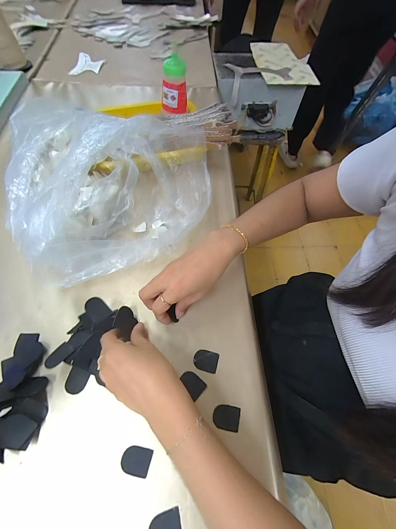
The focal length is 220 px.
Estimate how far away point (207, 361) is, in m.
0.32
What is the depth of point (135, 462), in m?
0.27
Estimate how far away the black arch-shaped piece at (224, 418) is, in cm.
29.2
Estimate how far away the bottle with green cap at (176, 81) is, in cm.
46.5
